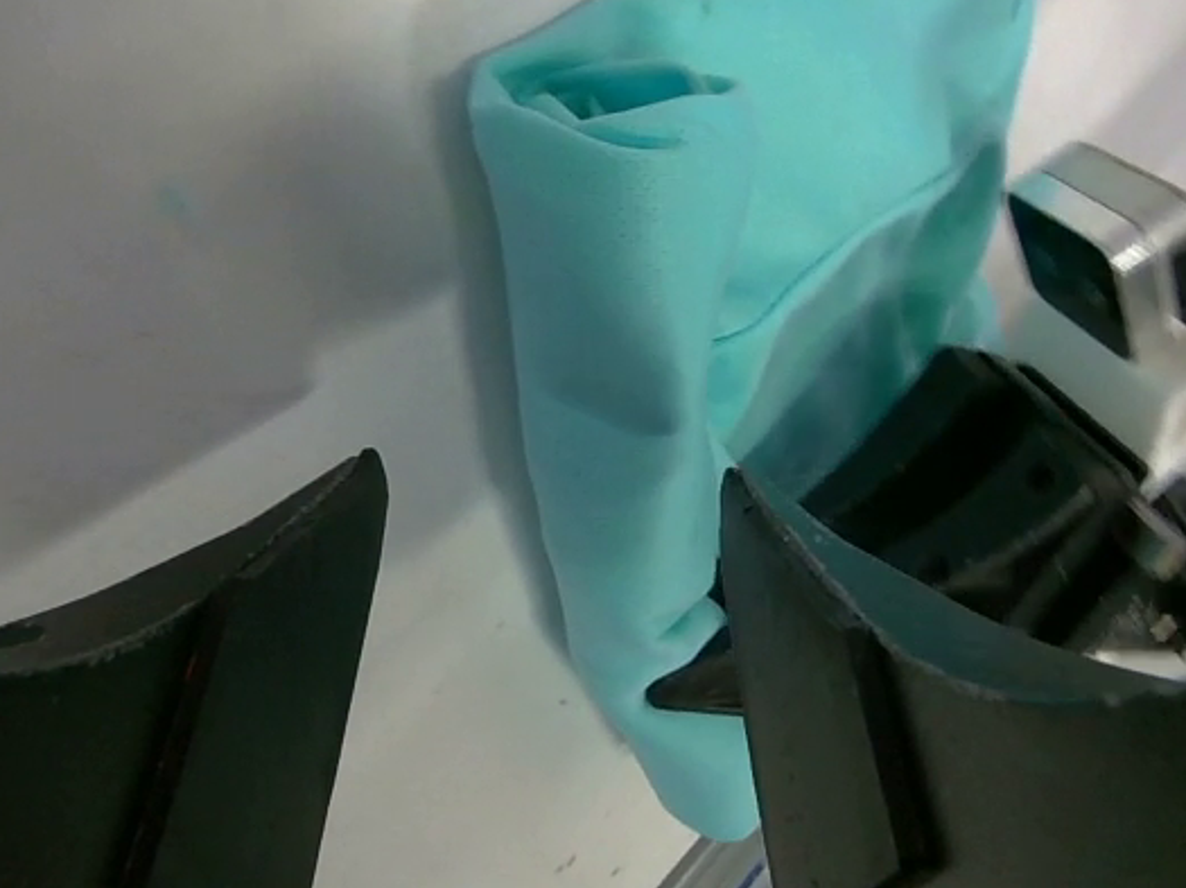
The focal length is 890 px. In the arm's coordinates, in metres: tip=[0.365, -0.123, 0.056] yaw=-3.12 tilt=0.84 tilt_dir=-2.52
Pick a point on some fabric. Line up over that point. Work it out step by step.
Fabric: pixel (742, 157)
Going straight down, the gripper lands at: (401, 389)
Gap right in the picture ≈ 0.050 m
Gap up in the picture ≈ 0.048 m
Picture right, in the arm's axes = (cos(yaw), sin(yaw)) = (cos(-3.12), sin(-3.12)) = (-1.000, -0.022)
Picture up, in the arm's axes = (-sin(yaw), cos(yaw)) = (0.022, -1.000)
Move = gap right × picture right + gap up × picture up = 0.050 × (-1.000, -0.022) + 0.048 × (0.022, -1.000) = (-0.049, -0.049) m
Goal = tip + move = (0.365, -0.123) + (-0.049, -0.049) = (0.316, -0.172) m
Distance to move = √((-0.049)² + (-0.049)²) = 0.069 m
Lined up before moving (within 0.02 m)? 0.069 ≥ 0.02, so no
